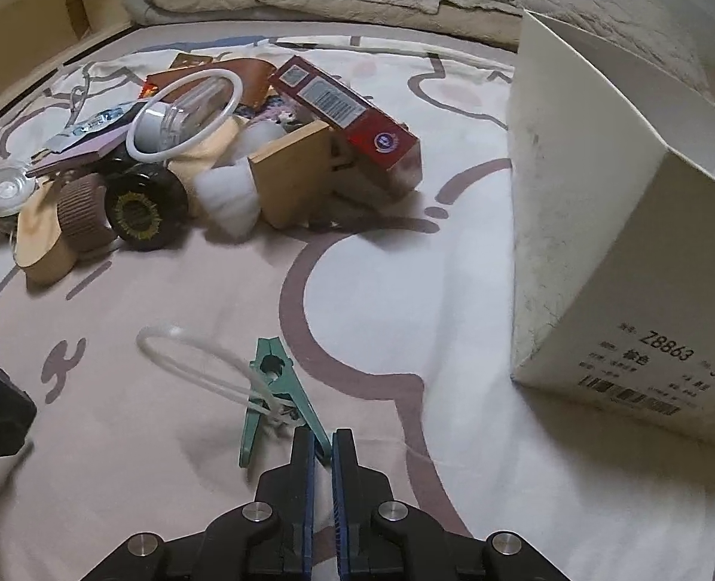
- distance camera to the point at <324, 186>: 19.3 cm.
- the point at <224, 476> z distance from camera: 11.2 cm.
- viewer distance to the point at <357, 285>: 16.9 cm.
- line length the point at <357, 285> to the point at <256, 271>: 4.9 cm.
